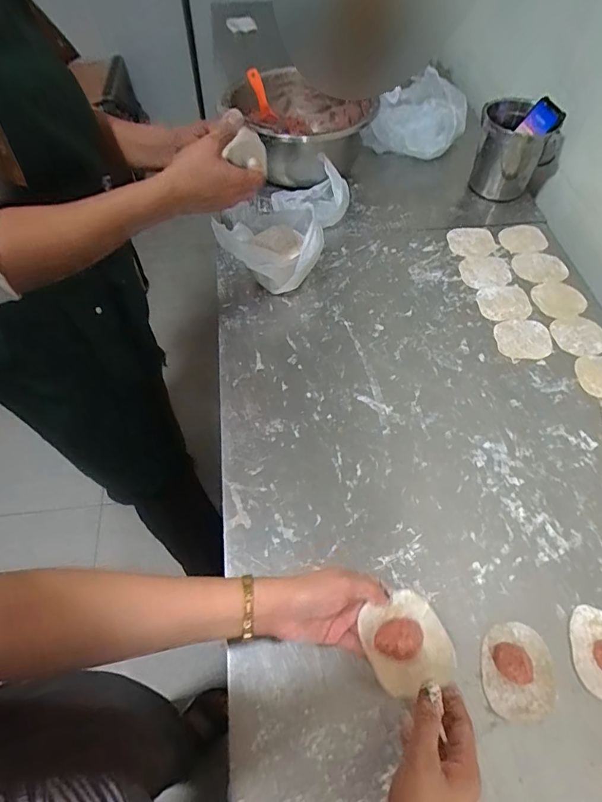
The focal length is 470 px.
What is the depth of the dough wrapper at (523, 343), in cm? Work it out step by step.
Endpoints: (494, 339), (551, 340)
Real size ≈ 8.7 cm
Apparent size = √((551 − 494)² + (340 − 339)²) = 57 px
Depth = focal length × real size ÷ apparent size = 470 × 8.7 ÷ 57 = 71.7 cm
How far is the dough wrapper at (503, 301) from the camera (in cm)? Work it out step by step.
Endpoints: (478, 307), (530, 302)
Real size ≈ 8.5 cm
Apparent size = √((530 − 478)² + (307 − 302)²) = 52 px
Depth = focal length × real size ÷ apparent size = 470 × 8.5 ÷ 52 = 76.8 cm
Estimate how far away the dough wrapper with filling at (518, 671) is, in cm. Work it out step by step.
Endpoints: (518, 622), (518, 722)
Real size ≈ 9.7 cm
Apparent size = 722 − 622 = 100 px
Depth = focal length × real size ÷ apparent size = 470 × 9.7 ÷ 100 = 45.6 cm
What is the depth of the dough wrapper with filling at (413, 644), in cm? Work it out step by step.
Endpoints: (401, 589), (444, 686)
Real size ≈ 9.5 cm
Apparent size = √((444 − 401)² + (686 − 589)²) = 106 px
Depth = focal length × real size ÷ apparent size = 470 × 9.5 ÷ 106 = 42.1 cm
